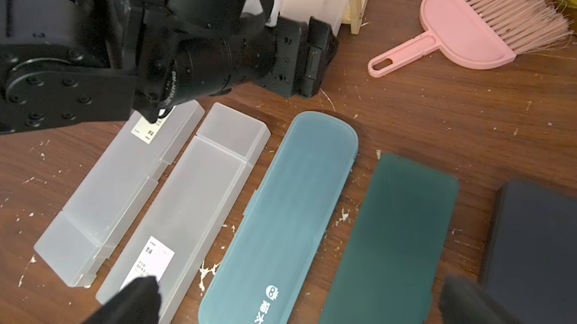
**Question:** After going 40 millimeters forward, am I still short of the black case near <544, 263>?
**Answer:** yes

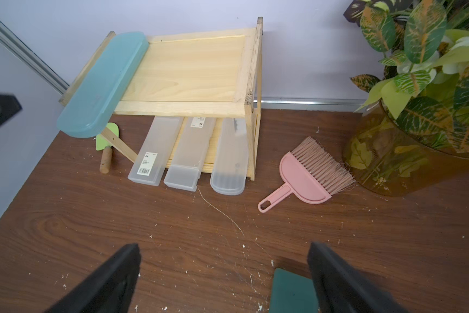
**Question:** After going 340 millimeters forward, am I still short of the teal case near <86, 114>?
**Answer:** no

